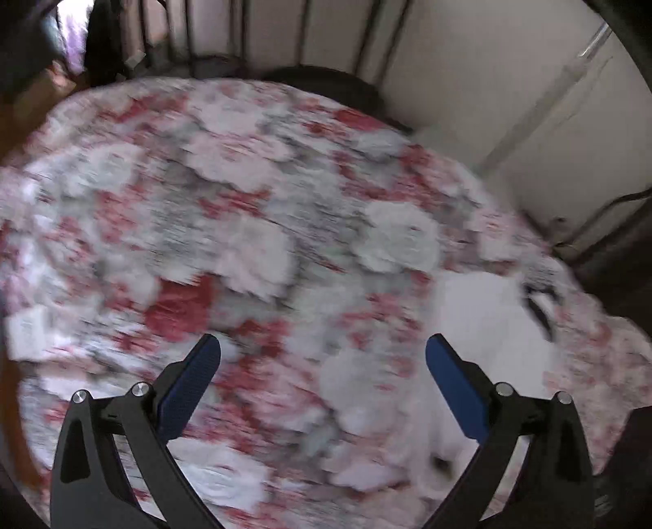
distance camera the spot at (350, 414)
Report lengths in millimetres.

220 mm

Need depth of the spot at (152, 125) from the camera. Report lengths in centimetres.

24.4 cm

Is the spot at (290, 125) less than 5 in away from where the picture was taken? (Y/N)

N

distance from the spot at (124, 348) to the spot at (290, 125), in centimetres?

31.9 cm

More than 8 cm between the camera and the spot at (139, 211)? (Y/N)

Y

